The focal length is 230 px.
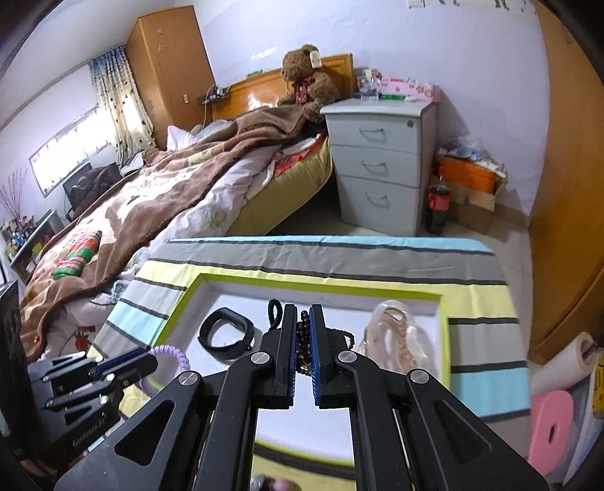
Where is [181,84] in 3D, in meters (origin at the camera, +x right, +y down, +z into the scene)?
(-1.056, -1.492, 1.444)

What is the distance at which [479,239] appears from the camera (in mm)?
854

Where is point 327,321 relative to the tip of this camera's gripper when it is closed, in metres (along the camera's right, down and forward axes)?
(0.026, 0.031, 0.095)

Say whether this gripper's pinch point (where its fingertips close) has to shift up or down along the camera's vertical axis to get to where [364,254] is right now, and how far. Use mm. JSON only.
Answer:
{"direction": "up", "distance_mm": 36}

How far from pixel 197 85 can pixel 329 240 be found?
7.178 feet

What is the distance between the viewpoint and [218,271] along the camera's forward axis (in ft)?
1.031

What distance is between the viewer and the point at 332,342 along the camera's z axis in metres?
0.089

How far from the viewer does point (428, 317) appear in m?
0.199

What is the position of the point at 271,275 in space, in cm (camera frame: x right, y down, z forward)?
(-3.6, 2.8, 28.9)

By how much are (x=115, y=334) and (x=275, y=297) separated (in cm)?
27.1

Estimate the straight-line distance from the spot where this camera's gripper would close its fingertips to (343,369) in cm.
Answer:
5.9

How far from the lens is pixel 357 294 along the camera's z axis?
0.213 metres

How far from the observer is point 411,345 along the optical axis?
0.509 feet

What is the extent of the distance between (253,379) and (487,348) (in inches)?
8.58

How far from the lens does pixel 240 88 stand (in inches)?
56.48

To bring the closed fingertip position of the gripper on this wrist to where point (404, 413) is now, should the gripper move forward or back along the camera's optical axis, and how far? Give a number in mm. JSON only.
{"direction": "back", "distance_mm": 70}

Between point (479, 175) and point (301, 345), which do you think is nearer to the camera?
point (301, 345)

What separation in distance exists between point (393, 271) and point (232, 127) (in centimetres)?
119.7

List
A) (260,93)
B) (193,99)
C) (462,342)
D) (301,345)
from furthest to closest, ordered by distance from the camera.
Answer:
(193,99)
(260,93)
(462,342)
(301,345)

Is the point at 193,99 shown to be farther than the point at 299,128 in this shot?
Yes

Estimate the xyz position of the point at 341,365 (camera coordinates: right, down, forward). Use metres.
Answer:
(0.014, 0.039, 0.073)

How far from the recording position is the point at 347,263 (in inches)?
10.89

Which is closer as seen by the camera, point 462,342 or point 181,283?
point 462,342

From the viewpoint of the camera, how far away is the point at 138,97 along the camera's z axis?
160.8cm

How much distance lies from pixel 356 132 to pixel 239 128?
2.019 ft

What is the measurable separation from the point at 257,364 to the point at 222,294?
0.221m

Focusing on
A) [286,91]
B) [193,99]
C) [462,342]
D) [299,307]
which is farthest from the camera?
[193,99]
